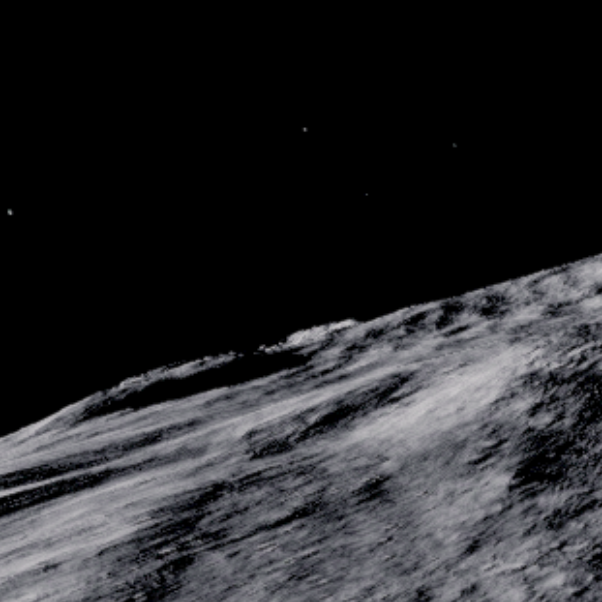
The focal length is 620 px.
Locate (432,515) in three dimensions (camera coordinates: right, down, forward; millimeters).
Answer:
(3860, 6290, 17418)

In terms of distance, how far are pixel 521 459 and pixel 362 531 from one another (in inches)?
274

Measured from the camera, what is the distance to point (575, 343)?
40.9 metres

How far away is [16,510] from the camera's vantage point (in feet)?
128

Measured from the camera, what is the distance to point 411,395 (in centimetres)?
4252

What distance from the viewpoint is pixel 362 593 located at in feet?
42.4

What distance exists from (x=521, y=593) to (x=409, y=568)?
3.30 metres

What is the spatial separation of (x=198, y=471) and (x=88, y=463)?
41859 mm

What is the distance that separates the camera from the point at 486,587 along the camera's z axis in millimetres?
11676

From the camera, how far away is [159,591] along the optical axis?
16227 millimetres

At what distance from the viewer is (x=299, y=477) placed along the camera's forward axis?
87.7 feet

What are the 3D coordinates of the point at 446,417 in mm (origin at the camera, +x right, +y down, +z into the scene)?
(7537, 6099, 30985)

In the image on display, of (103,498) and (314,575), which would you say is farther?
(103,498)

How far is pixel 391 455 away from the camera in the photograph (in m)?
26.1

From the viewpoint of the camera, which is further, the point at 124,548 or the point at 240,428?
the point at 240,428

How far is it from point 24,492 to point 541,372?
1389 inches

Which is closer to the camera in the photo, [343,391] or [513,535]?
[513,535]

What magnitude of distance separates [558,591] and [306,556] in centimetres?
727

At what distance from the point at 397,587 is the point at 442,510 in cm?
536

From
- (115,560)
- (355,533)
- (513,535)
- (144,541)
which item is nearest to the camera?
(513,535)

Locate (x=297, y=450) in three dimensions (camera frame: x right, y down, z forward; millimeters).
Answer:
(-73, 8948, 36199)

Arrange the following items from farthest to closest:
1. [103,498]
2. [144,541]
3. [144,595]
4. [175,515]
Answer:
[103,498]
[175,515]
[144,541]
[144,595]

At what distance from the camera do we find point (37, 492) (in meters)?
42.7
